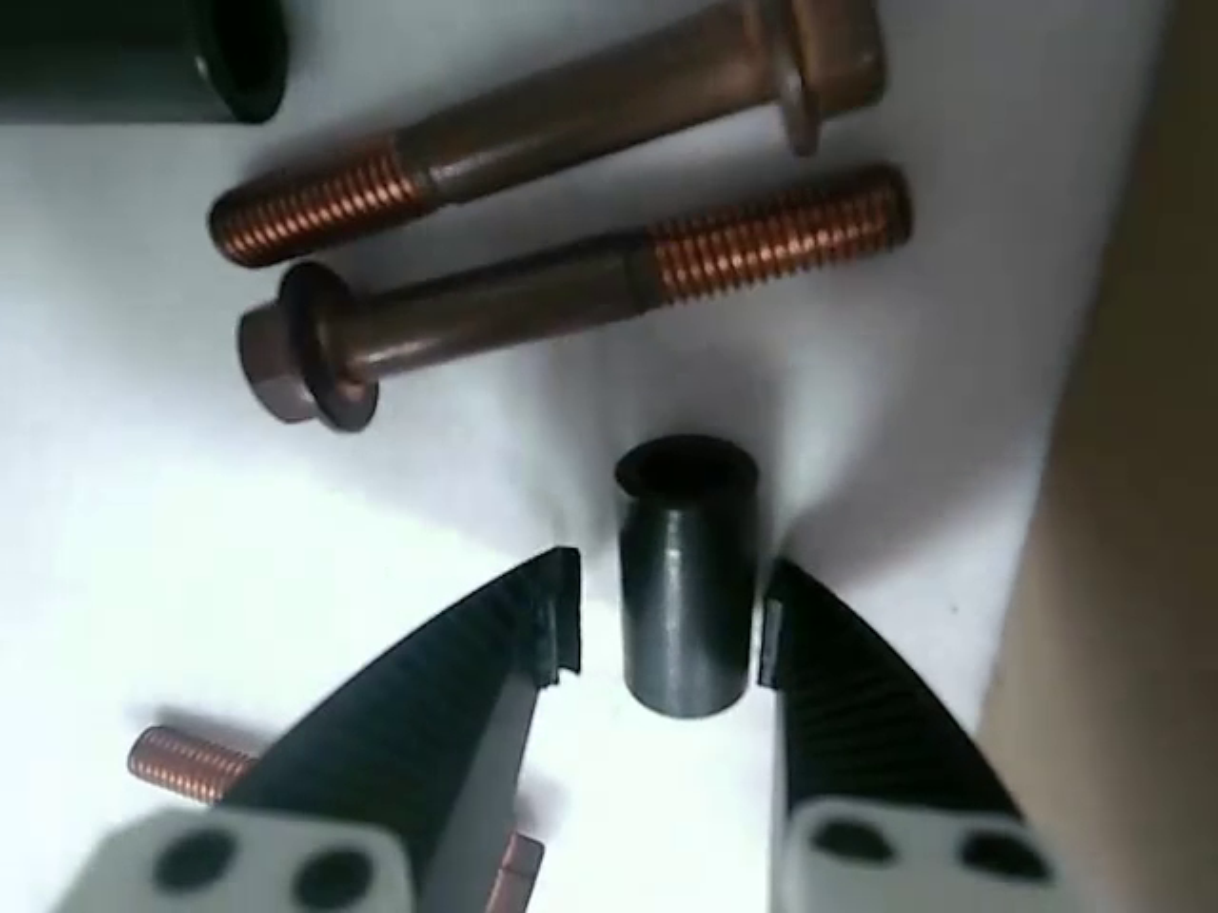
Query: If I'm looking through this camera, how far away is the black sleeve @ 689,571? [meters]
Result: 0.116 m
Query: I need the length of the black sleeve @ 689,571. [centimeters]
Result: 4.3 cm
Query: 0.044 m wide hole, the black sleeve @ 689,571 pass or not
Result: yep
